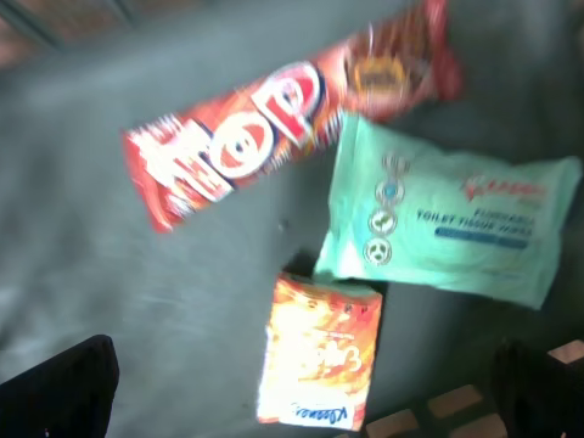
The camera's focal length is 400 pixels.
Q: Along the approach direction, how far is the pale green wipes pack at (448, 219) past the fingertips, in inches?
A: 4.2 inches
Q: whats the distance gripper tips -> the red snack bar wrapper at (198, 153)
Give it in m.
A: 0.122 metres
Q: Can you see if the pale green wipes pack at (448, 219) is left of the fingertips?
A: no
